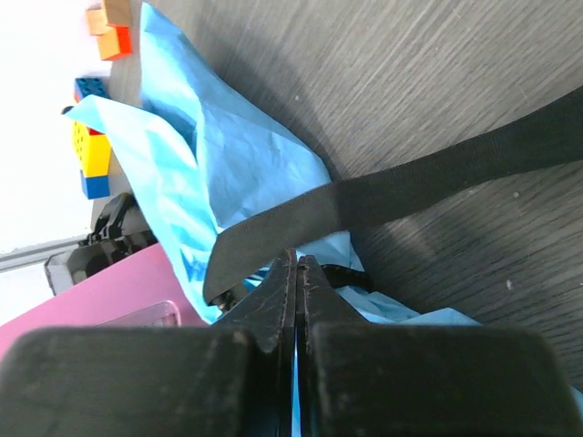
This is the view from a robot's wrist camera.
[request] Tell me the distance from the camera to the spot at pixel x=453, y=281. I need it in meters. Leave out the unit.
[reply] 0.181
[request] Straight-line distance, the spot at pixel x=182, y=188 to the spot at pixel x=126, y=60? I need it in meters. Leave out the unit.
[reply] 0.300
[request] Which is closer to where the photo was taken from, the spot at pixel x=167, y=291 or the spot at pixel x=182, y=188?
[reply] spot at pixel x=182, y=188
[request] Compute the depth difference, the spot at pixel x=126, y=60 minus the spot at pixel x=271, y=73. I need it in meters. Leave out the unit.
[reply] 0.198
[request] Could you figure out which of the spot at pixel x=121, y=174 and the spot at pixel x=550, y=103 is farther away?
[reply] spot at pixel x=121, y=174
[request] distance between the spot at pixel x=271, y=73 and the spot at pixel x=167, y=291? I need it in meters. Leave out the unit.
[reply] 0.180
